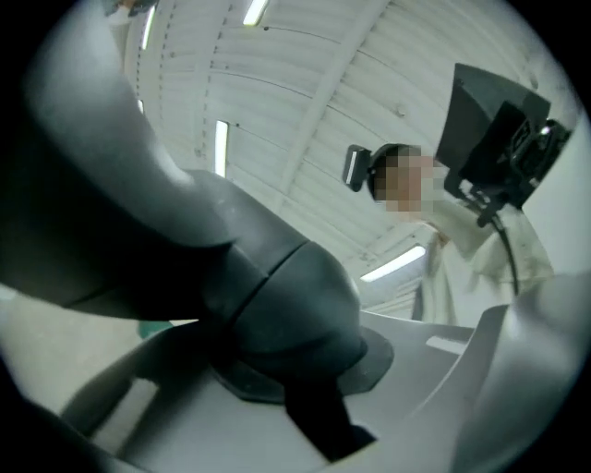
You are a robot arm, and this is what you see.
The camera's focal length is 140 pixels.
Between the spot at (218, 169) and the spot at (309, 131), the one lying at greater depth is the spot at (218, 169).
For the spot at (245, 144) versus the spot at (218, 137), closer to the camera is the spot at (218, 137).
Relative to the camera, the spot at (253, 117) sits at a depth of 5.2 feet.
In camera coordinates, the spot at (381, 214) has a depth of 5.8 feet.
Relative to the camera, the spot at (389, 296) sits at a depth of 8.7 feet.
